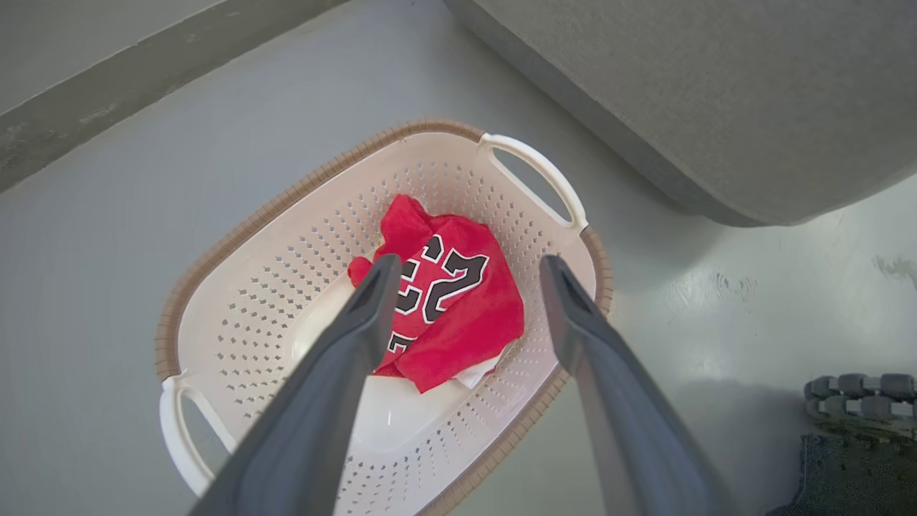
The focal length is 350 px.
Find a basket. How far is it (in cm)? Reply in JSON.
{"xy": [246, 317], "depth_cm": 28.2}
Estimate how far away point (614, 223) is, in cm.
42.9
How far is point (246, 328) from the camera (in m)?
0.29
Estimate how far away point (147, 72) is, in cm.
40.5
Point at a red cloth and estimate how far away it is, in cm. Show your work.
Location: (460, 317)
Endpoints: (448, 215), (449, 378)
Size in the image = √((449 - 448)² + (378 - 215)²) = 163 px
Actual size ≈ 14.2 cm
Distance from the camera = focal length · actual size / size in the image = 350 · 14.2 / 163 = 30.5 cm
